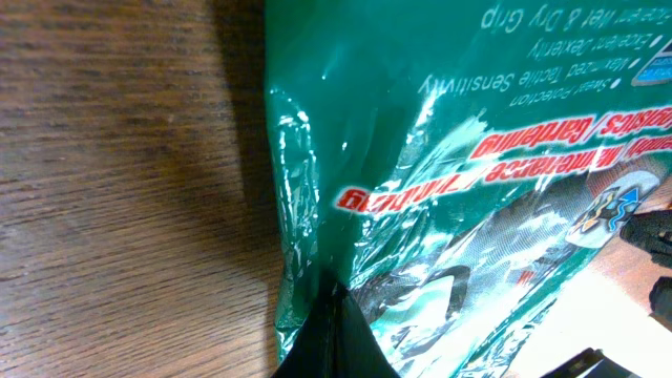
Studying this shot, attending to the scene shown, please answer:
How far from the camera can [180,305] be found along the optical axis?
0.076 meters

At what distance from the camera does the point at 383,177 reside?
80 millimetres

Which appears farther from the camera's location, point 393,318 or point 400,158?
point 393,318

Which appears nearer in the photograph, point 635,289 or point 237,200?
point 237,200

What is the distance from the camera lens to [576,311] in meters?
0.281

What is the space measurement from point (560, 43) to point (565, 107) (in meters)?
0.025

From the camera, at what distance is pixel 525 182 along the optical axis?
117mm

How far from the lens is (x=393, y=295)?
4.42 inches

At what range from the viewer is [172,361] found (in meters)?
0.085

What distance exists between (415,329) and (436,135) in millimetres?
89

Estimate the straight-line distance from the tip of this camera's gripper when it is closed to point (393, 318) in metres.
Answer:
0.035

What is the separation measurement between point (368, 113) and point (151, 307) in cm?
6.1

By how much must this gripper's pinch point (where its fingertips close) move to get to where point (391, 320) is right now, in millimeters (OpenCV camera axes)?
(20, 13, 25)

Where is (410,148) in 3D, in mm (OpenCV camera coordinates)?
(16, -9, 77)

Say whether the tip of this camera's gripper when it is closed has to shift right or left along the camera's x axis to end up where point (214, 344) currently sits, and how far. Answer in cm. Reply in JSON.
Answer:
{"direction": "left", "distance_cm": 3.1}

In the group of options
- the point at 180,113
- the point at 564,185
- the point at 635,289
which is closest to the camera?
the point at 180,113

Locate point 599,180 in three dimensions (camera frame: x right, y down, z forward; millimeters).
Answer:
(113, -4, 145)

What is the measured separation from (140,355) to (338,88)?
0.075 metres

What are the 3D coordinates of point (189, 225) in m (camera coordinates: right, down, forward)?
(-0.028, 0.007, 0.065)

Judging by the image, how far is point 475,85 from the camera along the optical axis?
0.262ft

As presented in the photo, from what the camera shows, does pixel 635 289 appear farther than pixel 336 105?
Yes

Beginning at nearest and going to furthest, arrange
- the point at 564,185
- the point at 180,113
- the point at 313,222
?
the point at 180,113, the point at 313,222, the point at 564,185

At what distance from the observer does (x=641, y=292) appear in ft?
1.217

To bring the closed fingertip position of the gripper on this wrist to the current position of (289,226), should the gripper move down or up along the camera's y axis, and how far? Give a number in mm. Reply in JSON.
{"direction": "up", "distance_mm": 26}

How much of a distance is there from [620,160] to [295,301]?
148 millimetres

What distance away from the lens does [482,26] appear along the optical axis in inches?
2.78
